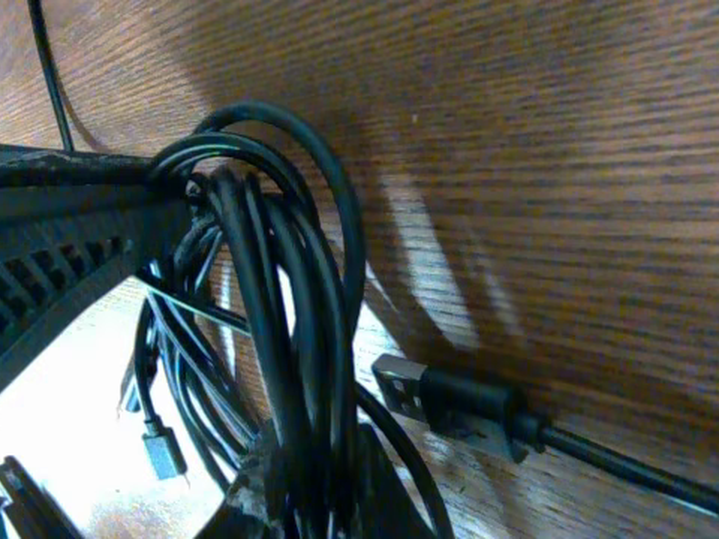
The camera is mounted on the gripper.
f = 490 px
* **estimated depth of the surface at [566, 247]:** 7.4 cm
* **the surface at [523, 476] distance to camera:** 8.8 cm
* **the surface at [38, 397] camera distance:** 33.2 cm
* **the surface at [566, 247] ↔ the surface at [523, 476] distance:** 4.2 cm
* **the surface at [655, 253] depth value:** 6.7 cm
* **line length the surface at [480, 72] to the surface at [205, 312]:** 8.4 cm
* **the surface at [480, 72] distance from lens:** 7.7 cm
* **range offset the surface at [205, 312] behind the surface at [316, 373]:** 4.0 cm
